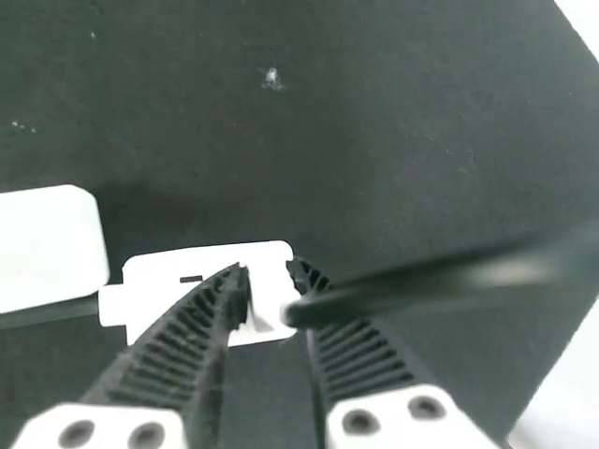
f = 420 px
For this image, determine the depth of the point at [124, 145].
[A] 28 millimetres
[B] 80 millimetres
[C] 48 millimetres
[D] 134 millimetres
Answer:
[D]
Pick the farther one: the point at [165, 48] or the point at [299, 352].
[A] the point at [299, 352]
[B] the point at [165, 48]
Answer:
[A]
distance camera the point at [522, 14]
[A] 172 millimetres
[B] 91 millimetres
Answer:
[A]
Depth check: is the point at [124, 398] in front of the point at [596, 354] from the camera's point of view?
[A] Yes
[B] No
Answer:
[A]
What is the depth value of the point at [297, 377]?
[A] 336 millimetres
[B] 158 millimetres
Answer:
[B]
